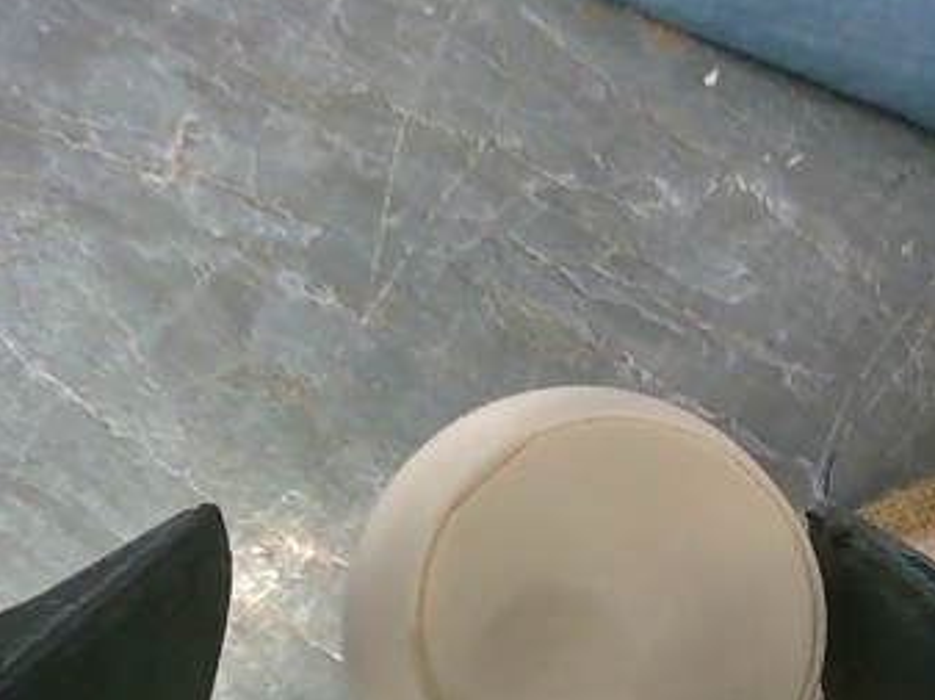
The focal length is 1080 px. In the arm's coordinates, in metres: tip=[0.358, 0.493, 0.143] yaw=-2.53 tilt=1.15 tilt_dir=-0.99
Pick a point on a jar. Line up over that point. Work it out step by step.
Jar: pixel (582, 634)
Where the gripper would land: (512, 543)
Gap right in the picture ≈ 0.007 m
Gap up in the picture ≈ -0.015 m
Picture right, in the arm's axes = (cos(yaw), sin(yaw)) = (cos(-2.53), sin(-2.53)) = (-0.819, -0.574)
Picture up, in the arm's axes = (-sin(yaw), cos(yaw)) = (0.574, -0.819)
Move = gap right * picture right + gap up * picture up = 0.007 * (-0.819, -0.574) + (-0.015) * (0.574, -0.819) = (-0.014, 0.008) m
New position = tip + move = (0.358, 0.493) + (-0.014, 0.008) = (0.344, 0.501) m
Distance to move = sqrt((-0.014)^2 + 0.008^2) = 0.016 m
Lined up before moving (within 0.02 m)? 0.016 < 0.02, so yes
